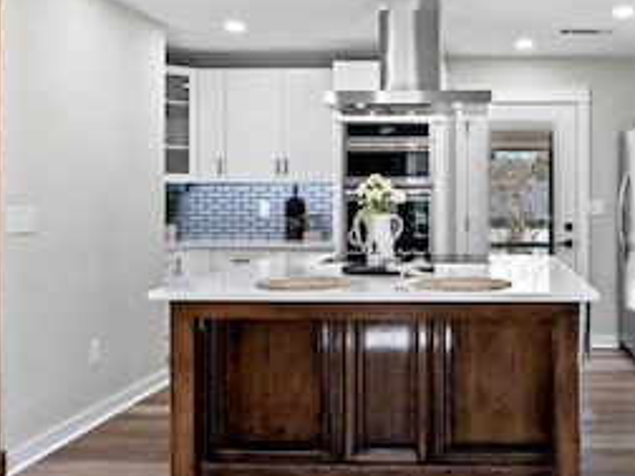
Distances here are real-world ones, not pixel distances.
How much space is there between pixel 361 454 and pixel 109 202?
7.42 feet

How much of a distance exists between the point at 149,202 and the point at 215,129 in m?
1.34

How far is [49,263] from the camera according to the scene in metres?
4.59

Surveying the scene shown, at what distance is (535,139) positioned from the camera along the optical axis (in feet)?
21.9

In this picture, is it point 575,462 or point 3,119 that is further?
point 3,119

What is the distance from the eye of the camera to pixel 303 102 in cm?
684

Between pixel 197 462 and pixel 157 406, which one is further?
pixel 157 406

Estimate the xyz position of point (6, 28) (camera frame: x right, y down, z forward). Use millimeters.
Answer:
(-1301, -898, 4201)

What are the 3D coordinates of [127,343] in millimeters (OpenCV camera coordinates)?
(-1054, 599, 5567)

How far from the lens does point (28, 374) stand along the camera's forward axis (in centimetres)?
443

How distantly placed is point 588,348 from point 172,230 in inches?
125

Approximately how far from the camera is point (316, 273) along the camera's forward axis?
13.4 ft

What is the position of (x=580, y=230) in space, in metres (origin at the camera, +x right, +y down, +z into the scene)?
(1.95, -0.05, 6.67)

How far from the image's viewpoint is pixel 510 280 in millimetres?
3582

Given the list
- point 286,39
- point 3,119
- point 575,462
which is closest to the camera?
point 575,462

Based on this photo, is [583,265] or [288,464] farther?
[583,265]

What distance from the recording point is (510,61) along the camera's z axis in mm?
6799

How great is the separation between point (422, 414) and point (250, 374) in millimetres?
697

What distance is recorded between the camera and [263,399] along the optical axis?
3760mm

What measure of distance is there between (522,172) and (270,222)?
1954mm

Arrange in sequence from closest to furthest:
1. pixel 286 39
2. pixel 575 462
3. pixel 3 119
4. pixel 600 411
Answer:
pixel 575 462 < pixel 3 119 < pixel 600 411 < pixel 286 39

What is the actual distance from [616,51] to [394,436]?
394 centimetres

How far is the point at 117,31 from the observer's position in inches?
209
